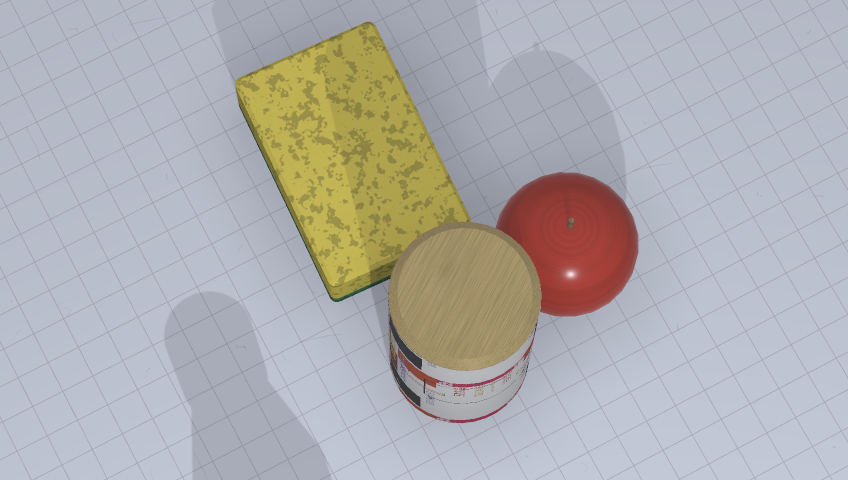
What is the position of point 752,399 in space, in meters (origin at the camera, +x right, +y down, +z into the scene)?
(0.155, 0.075, 1.218)

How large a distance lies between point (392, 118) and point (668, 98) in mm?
140

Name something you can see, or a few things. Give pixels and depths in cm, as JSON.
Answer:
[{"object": "sponge", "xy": [349, 156], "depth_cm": 121.3}]

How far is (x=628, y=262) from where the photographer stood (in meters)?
1.188

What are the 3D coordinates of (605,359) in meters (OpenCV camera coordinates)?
(0.086, 0.057, 1.223)

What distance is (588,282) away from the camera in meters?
1.178

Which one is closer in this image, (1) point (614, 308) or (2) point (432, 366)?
(2) point (432, 366)

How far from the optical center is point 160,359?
1221 mm

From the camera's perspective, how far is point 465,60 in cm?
126.2

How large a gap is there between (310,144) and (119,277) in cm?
11.3

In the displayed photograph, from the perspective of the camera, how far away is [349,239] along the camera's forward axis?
120.3 cm

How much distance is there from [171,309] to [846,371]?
32.2 cm

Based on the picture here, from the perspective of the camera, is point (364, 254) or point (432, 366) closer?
point (432, 366)

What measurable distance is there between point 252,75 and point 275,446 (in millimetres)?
176

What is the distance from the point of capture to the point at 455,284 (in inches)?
43.54

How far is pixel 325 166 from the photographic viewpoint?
3.977ft

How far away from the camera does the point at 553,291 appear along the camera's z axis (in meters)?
1.180

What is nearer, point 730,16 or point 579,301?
point 579,301
